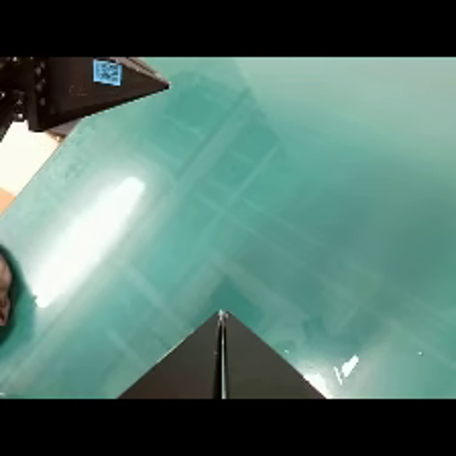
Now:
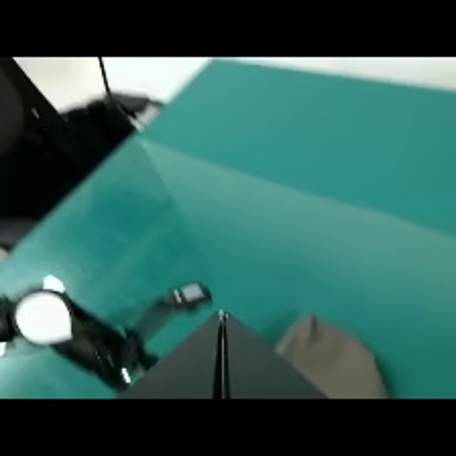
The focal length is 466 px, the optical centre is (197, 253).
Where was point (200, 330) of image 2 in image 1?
on the gripper
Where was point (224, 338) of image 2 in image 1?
on the gripper
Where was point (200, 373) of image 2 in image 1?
on the gripper
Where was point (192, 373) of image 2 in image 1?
on the gripper
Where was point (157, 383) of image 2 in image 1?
on the gripper
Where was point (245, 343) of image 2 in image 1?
on the gripper
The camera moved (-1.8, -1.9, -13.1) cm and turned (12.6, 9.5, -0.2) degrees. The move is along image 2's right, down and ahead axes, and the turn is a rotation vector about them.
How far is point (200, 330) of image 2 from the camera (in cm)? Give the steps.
Match in image 1: it moves with the camera, so can't triangulate
Depth by eye ≈ 14.7 cm
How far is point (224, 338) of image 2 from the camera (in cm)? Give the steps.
Match in image 1: it moves with the camera, so can't triangulate
Depth by eye ≈ 14.5 cm
